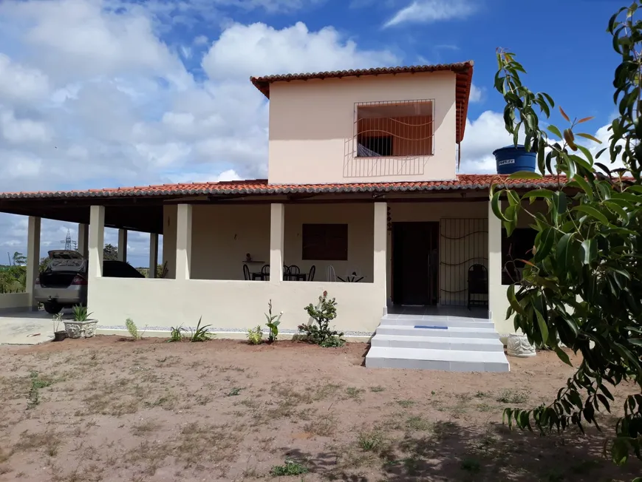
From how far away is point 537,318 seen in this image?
7.38 ft

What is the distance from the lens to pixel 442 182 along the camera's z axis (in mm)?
11299

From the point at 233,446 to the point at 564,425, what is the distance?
116 inches

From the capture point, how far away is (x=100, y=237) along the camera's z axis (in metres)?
11.5

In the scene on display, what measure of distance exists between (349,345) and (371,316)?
759 millimetres

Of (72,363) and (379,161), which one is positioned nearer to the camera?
(72,363)

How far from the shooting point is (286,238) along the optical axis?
1314 centimetres

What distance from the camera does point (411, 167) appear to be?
12.1m

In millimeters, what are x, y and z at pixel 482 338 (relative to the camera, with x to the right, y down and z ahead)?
(2839, 1704, 8854)

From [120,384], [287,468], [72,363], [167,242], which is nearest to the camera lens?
[287,468]

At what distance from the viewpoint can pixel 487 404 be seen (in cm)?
611

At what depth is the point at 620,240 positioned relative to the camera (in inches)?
90.0

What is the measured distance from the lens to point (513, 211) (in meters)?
2.40

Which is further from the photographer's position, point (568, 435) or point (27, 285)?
point (27, 285)

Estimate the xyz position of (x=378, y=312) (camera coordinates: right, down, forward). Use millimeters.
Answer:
(1138, 1408, 9970)

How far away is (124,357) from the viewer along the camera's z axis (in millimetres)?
8904

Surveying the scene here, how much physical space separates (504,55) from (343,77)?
30.8ft

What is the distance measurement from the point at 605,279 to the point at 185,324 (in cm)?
954

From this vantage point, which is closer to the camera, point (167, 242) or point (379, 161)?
point (379, 161)

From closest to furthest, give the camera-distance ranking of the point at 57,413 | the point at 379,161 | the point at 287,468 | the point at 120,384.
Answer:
the point at 287,468, the point at 57,413, the point at 120,384, the point at 379,161

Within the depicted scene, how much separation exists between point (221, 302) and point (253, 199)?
2.40 meters

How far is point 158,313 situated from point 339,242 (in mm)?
4715

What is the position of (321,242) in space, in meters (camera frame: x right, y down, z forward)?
(0.02, 0.05, 12.98)
